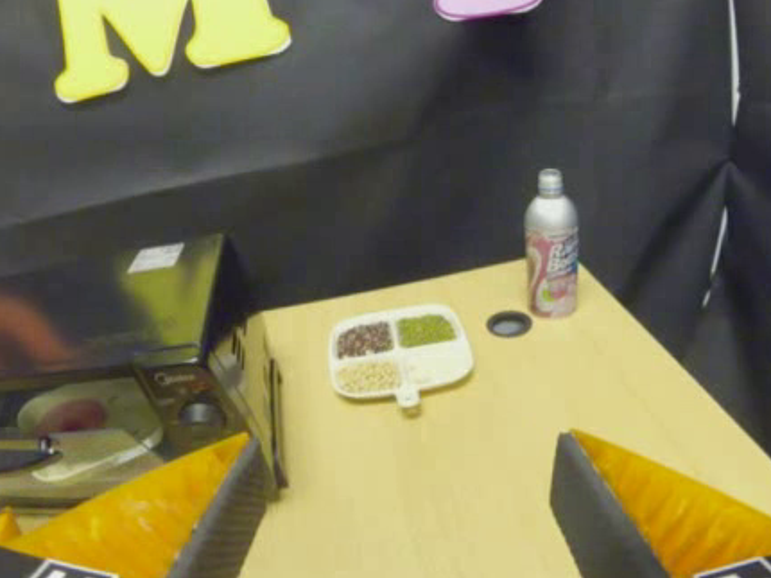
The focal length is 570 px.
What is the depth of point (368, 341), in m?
0.658
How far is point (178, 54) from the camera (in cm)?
70.9
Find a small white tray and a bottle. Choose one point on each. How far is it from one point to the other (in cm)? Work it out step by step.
Small white tray: pixel (429, 367), depth ≈ 59.7 cm
Bottle: pixel (547, 227), depth ≈ 63.2 cm
Offset in the image plane ≈ 21.8 cm
Depth offset = 63.2 − 59.7 = 3.5 cm
Distance = √(offset in the image plane² + depth offset²) = √(21.8² + 3.5²) = 22.1 cm
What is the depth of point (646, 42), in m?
0.805
